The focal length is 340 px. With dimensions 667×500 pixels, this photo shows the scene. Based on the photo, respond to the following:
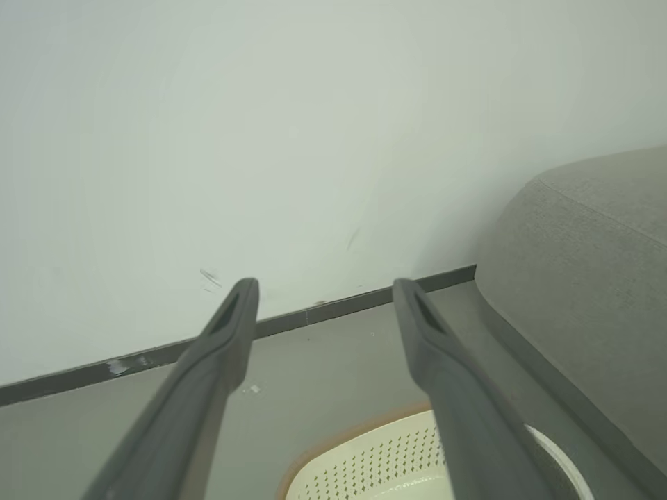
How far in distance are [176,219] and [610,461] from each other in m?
0.702

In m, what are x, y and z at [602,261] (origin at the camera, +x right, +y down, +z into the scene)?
(0.322, 0.014, 0.397)

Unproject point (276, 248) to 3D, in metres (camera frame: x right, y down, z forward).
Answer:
(-0.094, -0.001, 0.555)

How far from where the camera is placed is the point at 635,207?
15.25 inches

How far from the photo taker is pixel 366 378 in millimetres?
581

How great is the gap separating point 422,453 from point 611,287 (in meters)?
0.303

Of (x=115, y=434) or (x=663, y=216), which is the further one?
(x=115, y=434)

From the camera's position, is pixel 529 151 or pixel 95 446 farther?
pixel 529 151

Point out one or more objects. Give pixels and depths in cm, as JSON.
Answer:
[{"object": "seat", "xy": [639, 292], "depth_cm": 36.2}]

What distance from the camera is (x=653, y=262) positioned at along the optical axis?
0.353 m

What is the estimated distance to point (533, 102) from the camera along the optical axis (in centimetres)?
56.1

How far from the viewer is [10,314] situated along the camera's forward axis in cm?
45.8

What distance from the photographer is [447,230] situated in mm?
672

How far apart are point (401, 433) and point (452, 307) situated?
374mm

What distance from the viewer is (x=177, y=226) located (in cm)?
47.5

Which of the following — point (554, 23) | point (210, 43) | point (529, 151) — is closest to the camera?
point (210, 43)

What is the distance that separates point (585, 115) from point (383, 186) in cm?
42.4

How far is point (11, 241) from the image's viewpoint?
40.7 cm
